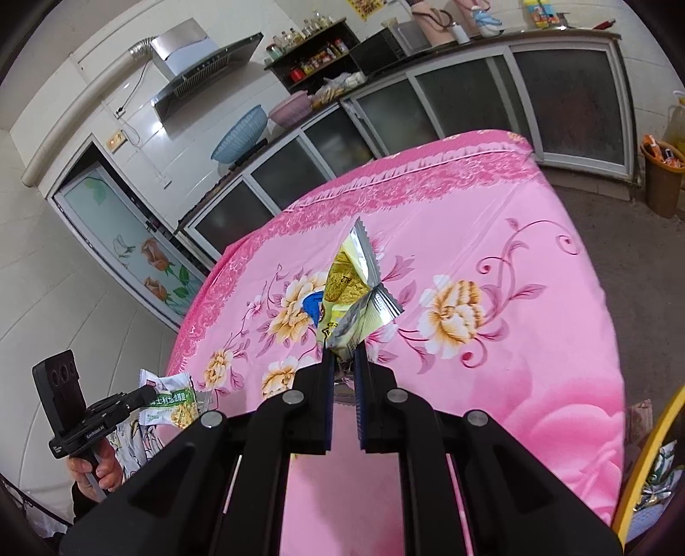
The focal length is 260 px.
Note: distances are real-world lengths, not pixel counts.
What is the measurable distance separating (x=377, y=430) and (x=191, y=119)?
92.55 inches

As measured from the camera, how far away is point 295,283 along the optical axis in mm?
487

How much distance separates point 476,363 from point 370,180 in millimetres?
513

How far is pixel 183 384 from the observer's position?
213mm

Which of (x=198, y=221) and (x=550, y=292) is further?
(x=198, y=221)

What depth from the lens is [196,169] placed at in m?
1.746

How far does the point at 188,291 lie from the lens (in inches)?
90.67

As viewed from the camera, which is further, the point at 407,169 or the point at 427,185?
the point at 407,169

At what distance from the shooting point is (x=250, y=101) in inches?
69.71

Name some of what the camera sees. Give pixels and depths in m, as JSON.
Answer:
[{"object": "yellow snack packet", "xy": [347, 291], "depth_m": 0.118}]

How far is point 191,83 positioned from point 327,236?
69.75 inches

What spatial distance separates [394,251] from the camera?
0.395 meters

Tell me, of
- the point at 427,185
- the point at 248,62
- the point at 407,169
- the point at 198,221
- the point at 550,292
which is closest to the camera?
the point at 550,292

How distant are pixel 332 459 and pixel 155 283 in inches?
96.93

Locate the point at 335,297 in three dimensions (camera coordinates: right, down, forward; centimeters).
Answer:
(-0.3, 0.9, 12.0)

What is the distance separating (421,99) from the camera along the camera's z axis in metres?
1.129

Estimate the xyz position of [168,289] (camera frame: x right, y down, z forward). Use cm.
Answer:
(-164.8, 10.6, 210.7)

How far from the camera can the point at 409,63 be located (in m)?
0.969
